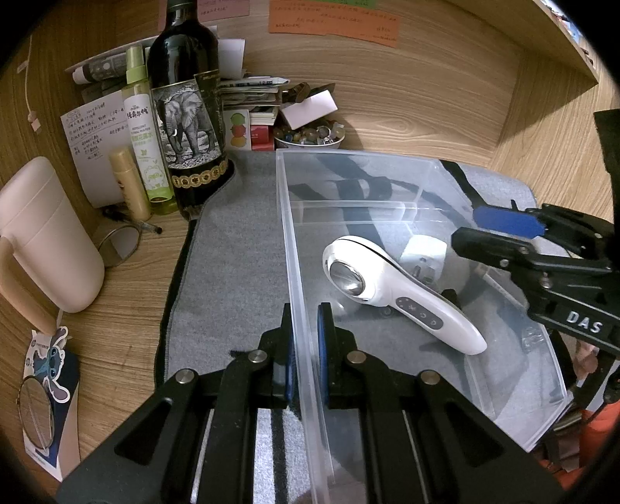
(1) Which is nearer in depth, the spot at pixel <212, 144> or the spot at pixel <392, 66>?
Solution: spot at pixel <212, 144>
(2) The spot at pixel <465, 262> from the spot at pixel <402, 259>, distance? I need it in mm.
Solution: 96
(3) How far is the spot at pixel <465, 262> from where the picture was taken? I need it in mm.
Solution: 219
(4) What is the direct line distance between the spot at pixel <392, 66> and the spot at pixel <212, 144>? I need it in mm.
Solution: 325
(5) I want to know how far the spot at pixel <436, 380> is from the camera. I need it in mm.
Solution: 61
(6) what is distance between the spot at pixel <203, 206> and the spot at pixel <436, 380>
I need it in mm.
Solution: 238
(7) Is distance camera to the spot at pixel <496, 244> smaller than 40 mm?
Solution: no
